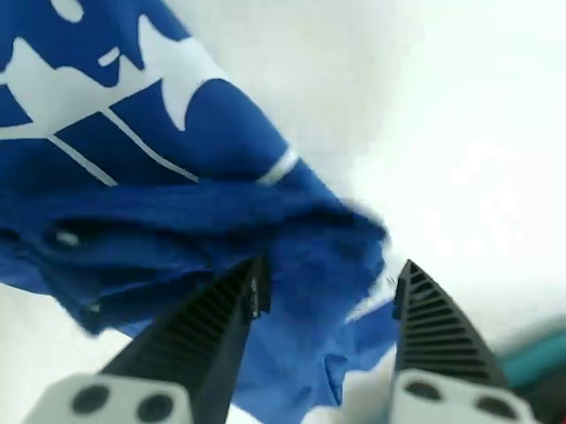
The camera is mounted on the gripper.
Which object has the greater depth, pixel (234,186) or pixel (454,335)? Reply in plain English.
Answer:
Pixel (234,186) is more distant.
Find the real distance, not the image one, between pixel (234,186) and pixel (376,403). Reply in plain English.
Answer:
My estimate is 0.132 m.
How far is pixel (337,363) located from pixel (87,338)? Reply in plain English.
Answer:
Roughly 0.110 m in a straight line.
Quick one: pixel (337,363) or pixel (444,405), which is farther out from the camera? Reply in plain English.
Answer:
Looks like pixel (337,363).
please estimate depth for pixel (376,403)
Reply in plain English.
Answer:
0.198 m from the camera.
